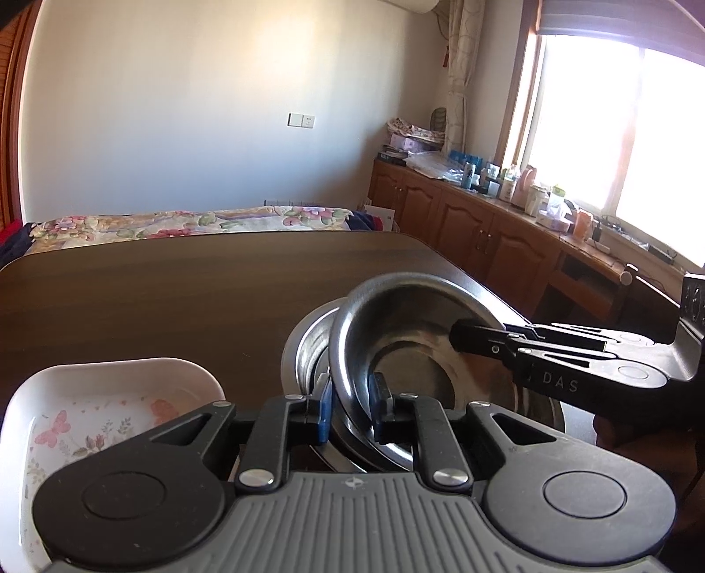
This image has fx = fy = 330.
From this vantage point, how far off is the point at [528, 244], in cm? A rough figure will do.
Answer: 122 cm.
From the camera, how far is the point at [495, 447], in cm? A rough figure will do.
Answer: 7 cm.
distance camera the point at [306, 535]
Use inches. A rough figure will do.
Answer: 2 in.
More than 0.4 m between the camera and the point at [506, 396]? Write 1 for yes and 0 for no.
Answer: 0
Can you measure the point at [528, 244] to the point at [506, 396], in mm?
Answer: 1259 mm.
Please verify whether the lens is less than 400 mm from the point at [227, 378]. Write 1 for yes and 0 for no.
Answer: 1
